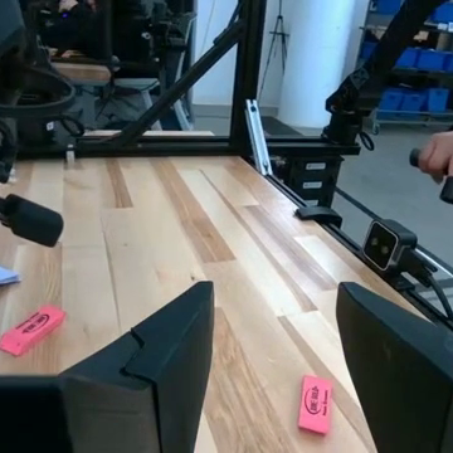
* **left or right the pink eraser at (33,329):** left
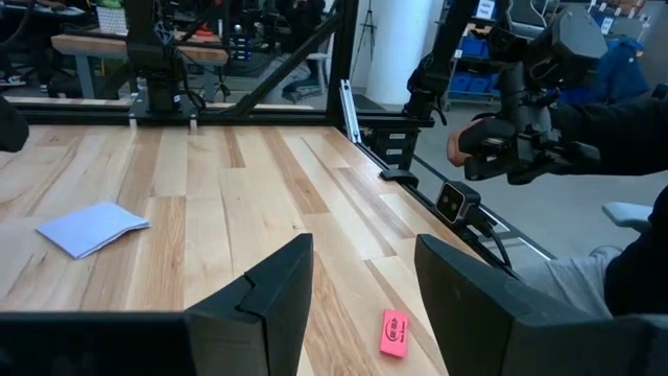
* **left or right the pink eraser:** right
